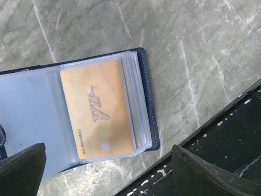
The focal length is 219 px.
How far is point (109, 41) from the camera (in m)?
0.21
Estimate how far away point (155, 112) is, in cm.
22.9
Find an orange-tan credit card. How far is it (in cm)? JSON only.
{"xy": [103, 108], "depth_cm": 19.9}
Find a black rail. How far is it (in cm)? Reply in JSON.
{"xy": [257, 127], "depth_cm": 24.2}
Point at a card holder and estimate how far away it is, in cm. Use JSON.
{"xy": [29, 101], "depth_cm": 18.9}
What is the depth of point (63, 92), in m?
0.20
